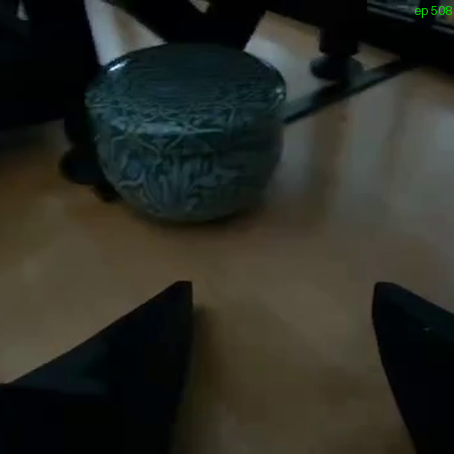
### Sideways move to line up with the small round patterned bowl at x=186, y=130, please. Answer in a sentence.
Measured sideways from the fingers, the position of the small round patterned bowl at x=186, y=130 is 0.028 m to the left.

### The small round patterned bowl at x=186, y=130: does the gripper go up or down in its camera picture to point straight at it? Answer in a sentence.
To point right at the small round patterned bowl at x=186, y=130, the image-frame shift for the gripper is up.

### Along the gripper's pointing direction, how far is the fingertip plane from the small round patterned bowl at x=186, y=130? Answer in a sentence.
The fingertips would draw even with the small round patterned bowl at x=186, y=130 after a forward move of 0.018 m.

